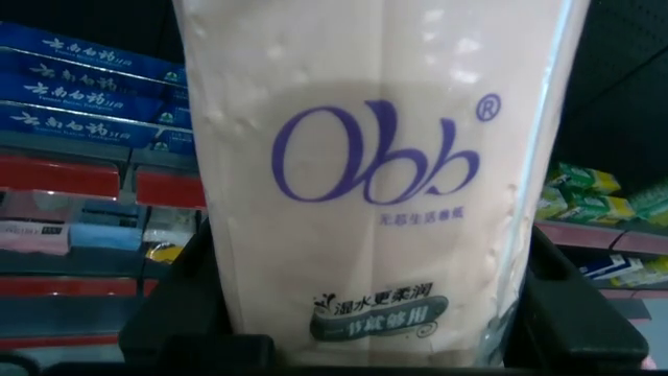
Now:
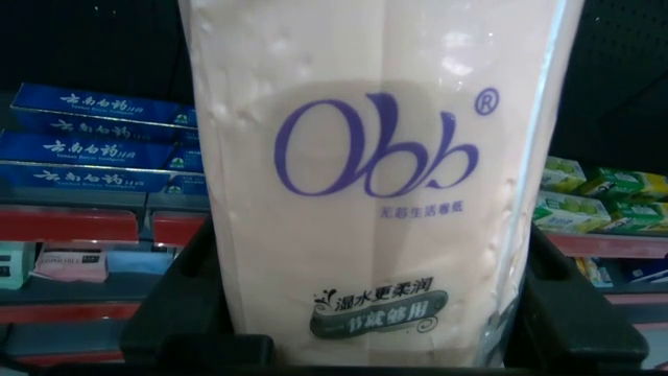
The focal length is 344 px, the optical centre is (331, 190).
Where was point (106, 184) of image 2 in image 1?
[90, 134]
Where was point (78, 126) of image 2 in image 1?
[61, 74]
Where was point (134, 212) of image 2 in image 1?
[117, 165]
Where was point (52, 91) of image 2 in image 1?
[34, 33]
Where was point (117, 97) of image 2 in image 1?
[104, 48]
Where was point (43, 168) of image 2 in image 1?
[22, 110]
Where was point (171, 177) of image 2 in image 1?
[159, 131]
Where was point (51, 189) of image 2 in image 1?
[29, 134]
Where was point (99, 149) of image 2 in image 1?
[85, 96]
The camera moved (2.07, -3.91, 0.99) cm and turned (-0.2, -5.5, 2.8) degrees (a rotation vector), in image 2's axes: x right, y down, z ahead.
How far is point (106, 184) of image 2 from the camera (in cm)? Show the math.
Match in image 1: (90, 134)
Lens distortion: small
Without the rotation = (90, 134) rotated by (0.2, 5.5, -2.8) degrees = (134, 146)
Disparity in y = 146 - 184 = -38 px
Pixels from centre = 146 - 190 = -44 px
Depth = (focal length × move down - pixels from centre × move ahead) / disparity = (344 × (-3.91) - (-44) × 0.99) / (-38) = (-1345.04 - (-43.56)) / (-38) = -1301.48 / (-38) = 34.2 cm
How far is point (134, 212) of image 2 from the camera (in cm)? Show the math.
Match in image 1: (117, 165)
Lens distortion: small
Without the rotation = (117, 165) rotated by (0.2, 5.5, -2.8) degrees = (159, 174)
Disparity in y = 174 - 212 = -38 px
Pixels from centre = 174 - 190 = -16 px
Depth = (focal length × move down - pixels from centre × move ahead) / disparity = (344 × (-3.91) - (-16) × 0.99) / (-38) = (-1345.04 - (-15.84)) / (-38) = -1329.2 / (-38) = 35.0 cm
